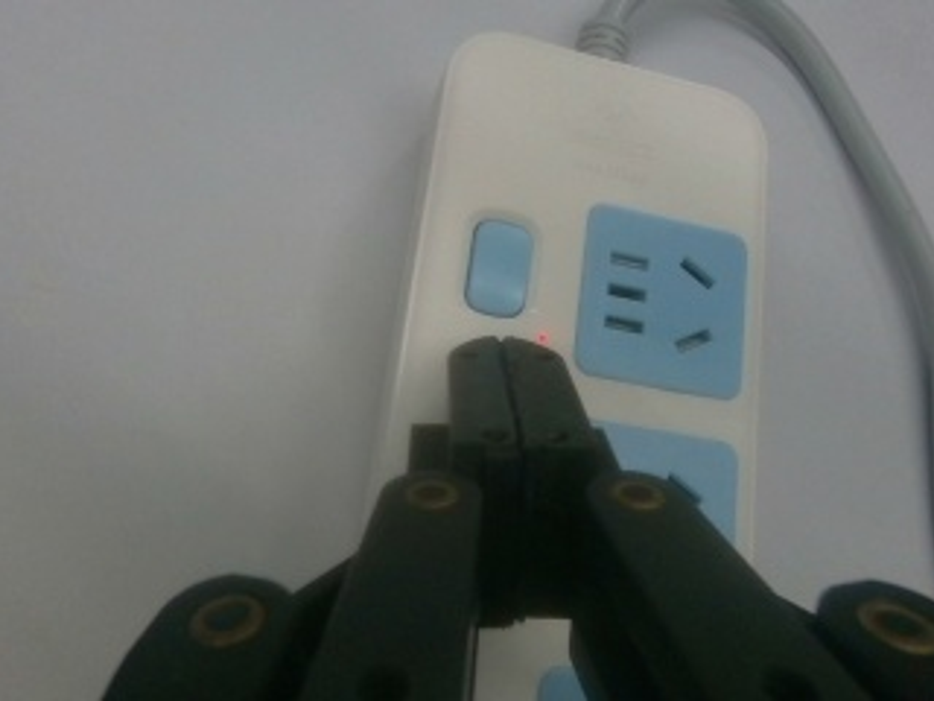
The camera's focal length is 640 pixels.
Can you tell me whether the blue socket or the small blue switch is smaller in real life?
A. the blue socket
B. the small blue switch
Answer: B
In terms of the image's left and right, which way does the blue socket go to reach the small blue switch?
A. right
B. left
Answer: B
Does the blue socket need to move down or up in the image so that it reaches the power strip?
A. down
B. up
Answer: B
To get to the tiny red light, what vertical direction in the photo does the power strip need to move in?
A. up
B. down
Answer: B
